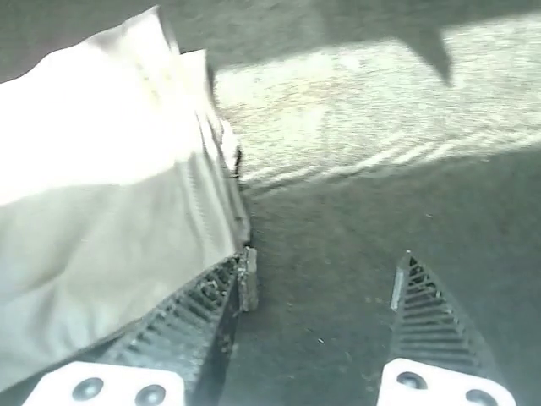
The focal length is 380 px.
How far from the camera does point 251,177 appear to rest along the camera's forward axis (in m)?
0.228

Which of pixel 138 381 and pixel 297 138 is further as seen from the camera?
pixel 297 138

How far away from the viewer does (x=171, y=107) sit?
0.745 feet

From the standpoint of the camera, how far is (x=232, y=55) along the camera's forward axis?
8.86 inches

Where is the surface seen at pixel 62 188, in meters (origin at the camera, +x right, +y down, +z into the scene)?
(-0.120, -0.006, 0.227)

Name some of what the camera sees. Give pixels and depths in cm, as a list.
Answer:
- folded shirt (110, 194): 22.8 cm

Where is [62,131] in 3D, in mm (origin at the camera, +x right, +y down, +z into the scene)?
(-120, -39, 228)

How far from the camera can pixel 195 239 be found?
0.744 ft

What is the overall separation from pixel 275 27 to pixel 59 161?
0.150 m

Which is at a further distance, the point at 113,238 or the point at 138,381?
the point at 113,238

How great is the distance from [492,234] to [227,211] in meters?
0.155

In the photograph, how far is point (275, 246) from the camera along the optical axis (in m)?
0.229

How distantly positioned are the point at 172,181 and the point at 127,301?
0.075 metres

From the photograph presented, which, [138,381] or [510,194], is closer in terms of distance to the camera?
[138,381]

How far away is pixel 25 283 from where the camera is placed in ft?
0.741

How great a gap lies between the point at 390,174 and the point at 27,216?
0.706ft

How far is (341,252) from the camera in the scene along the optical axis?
0.748 ft

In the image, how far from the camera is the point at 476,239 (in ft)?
0.738
